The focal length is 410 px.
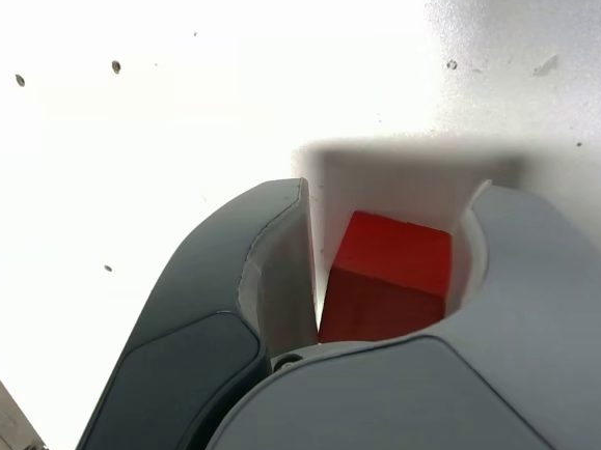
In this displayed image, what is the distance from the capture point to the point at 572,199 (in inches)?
5.42

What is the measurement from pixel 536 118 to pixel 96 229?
21.8cm

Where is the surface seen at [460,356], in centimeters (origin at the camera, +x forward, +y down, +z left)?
(6.0, 1.9, -2.4)

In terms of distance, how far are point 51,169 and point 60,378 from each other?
0.210 metres

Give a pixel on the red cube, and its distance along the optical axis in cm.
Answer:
(390, 272), 13.1 cm

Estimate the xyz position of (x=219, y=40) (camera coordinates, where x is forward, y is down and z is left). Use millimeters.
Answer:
(150, -69, 30)

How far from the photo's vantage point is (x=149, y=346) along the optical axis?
2.81 inches

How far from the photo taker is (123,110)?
0.181 meters

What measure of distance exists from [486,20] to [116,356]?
297 mm

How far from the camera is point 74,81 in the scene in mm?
181

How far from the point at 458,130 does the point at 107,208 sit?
177mm

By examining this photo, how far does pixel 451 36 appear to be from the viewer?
0.411ft

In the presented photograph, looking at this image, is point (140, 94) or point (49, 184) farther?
point (49, 184)

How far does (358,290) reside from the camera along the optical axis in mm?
131

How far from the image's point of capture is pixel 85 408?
1.147 feet

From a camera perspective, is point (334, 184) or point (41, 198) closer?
point (334, 184)

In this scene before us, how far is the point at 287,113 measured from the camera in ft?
0.512

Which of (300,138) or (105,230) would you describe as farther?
(105,230)
